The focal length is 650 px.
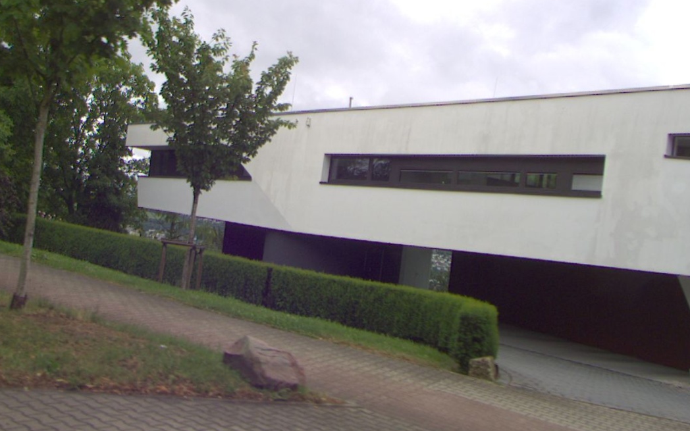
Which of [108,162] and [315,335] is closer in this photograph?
[315,335]

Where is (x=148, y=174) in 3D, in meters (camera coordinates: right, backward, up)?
(-12.70, -40.66, 2.54)

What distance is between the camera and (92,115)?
40.8 m

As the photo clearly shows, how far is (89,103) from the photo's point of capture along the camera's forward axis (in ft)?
135

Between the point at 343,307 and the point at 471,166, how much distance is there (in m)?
6.97

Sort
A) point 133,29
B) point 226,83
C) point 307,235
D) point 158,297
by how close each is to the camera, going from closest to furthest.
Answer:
point 133,29 → point 158,297 → point 226,83 → point 307,235

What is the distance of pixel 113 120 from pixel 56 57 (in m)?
34.8

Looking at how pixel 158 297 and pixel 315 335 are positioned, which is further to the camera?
pixel 158 297

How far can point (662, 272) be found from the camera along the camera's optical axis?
54.8 feet

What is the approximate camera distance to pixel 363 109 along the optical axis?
23.2 meters

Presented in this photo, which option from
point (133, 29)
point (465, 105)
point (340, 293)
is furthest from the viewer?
point (465, 105)

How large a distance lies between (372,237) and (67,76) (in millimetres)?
16422

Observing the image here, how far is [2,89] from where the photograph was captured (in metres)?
29.6

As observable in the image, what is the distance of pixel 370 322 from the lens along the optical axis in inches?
605

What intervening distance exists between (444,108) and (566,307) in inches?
311

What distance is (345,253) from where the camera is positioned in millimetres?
25788

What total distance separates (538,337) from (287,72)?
508 inches

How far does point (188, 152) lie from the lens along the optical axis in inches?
550

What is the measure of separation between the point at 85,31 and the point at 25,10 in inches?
24.1

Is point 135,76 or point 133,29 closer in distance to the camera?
point 133,29

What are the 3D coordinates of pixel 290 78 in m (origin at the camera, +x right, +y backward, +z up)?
(-1.22, -14.39, 2.92)

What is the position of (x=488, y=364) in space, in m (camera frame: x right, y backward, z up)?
(1.86, -8.96, -1.90)

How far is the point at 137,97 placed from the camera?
40909 millimetres
